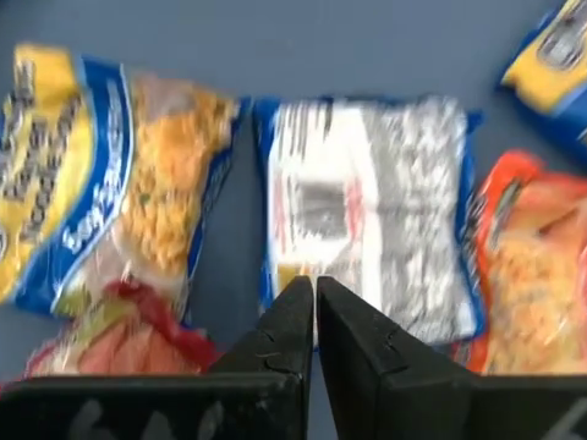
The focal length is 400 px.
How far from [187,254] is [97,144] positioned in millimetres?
61

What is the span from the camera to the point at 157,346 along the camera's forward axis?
149 mm

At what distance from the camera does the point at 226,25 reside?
0.214 meters

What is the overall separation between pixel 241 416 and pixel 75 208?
15.7 centimetres

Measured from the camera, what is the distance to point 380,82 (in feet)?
0.732

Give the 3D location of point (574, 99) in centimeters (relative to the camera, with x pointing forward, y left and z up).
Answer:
(21.3, -14.8, 6.3)

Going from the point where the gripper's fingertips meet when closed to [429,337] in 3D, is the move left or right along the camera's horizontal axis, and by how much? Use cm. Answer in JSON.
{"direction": "right", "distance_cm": 5.7}

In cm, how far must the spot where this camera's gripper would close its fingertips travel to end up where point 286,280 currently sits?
6.6

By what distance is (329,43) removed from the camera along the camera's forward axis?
0.726 ft

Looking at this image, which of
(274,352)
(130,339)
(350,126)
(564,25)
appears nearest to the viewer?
(274,352)

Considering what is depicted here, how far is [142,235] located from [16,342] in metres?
0.089

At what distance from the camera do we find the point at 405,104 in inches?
7.72

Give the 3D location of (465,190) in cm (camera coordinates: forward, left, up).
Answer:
(19.8, -8.5, 1.5)

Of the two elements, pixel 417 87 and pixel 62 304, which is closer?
pixel 62 304

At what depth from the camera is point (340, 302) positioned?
87mm

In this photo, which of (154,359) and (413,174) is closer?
(154,359)

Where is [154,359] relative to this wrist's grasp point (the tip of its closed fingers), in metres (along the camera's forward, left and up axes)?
(0.037, 0.058, -0.033)

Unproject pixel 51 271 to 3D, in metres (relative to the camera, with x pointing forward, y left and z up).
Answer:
(0.160, 0.101, -0.022)

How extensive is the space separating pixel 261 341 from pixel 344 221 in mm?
117

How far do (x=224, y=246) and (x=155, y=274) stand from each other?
0.045m

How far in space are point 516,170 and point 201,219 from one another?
0.156 m

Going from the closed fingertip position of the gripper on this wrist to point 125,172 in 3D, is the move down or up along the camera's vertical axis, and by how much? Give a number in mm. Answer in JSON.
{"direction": "up", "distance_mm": 40}

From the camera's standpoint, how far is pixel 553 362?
175 mm

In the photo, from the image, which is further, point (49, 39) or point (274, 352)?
point (49, 39)

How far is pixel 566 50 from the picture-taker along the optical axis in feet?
0.706

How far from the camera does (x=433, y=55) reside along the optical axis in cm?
22.9

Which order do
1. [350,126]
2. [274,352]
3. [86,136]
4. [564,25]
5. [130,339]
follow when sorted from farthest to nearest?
[564,25] > [350,126] > [86,136] > [130,339] > [274,352]
